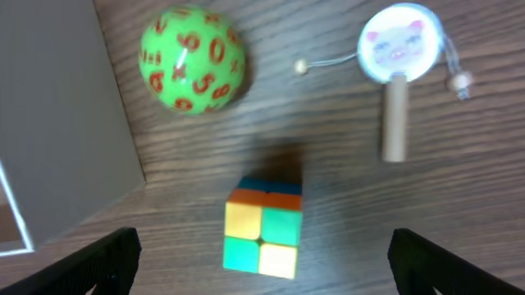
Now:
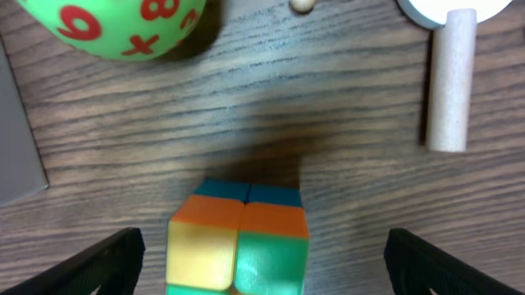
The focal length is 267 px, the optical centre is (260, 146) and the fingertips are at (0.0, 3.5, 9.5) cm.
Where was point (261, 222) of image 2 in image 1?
[275, 203]
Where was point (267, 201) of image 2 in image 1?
[279, 191]
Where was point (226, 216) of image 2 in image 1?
[256, 200]
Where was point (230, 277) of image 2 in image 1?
[258, 232]
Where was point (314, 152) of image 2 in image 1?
[311, 161]
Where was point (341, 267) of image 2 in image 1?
[332, 236]
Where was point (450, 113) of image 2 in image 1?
[392, 137]
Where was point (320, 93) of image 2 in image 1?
[314, 124]
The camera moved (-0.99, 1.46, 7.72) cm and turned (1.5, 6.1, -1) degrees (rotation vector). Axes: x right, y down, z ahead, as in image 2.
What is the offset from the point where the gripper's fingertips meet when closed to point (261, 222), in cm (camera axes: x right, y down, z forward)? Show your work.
In image 1: (275, 203)
Lens distortion: small
Corrected for the turn = (275, 203) rotated by (-1.5, -6.1, 1) degrees = (245, 210)
Disparity in x = 245 - 261 = -16 px
Pixels from centre = 245 - 260 = -15 px
Depth = (focal length * move right - pixels from centre * move ahead) / disparity = (267 * (-0.99) - (-15) * 7.72) / (-16) = (-264.33 - (-115.8)) / (-16) = -148.53 / (-16) = 9.3 cm
Right of the camera = (x - centre x) * depth / focal length = (261 - 260) * 9.3 / 267 = 0.0 cm
Down from the camera = (y - centre y) * depth / focal length = (222 - 146) * 9.3 / 267 = 2.6 cm
Offset = (right, down, depth) - fingertips = (0.0, 2.6, 9.3) - (0.0, 3.5, 9.5) = (0.0, -0.9, -0.2) cm
Would the fingertips close on that exact spot? yes
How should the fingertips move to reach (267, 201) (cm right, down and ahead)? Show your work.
In image 1: (279, 191)
Lens distortion: small
Corrected for the turn = (279, 191) rotated by (-1.5, -6.1, 1) degrees = (250, 198)
Disparity in x = 250 - 267 = -17 px
Pixels from centre = 250 - 260 = -10 px
Depth = (focal length * move right - pixels from centre * move ahead) / disparity = (267 * (-0.99) - (-10) * 7.72) / (-17) = (-264.33 - (-77.2)) / (-17) = -187.13 / (-17) = 11.0 cm
Right of the camera = (x - centre x) * depth / focal length = (267 - 260) * 11.0 / 267 = 0.3 cm
Down from the camera = (y - centre y) * depth / focal length = (201 - 146) * 11.0 / 267 = 2.3 cm
Offset = (right, down, depth) - fingertips = (0.3, 2.3, 11.0) - (0.0, 3.5, 9.5) = (0.3, -1.2, 1.5) cm
Would the fingertips close on that exact spot? no
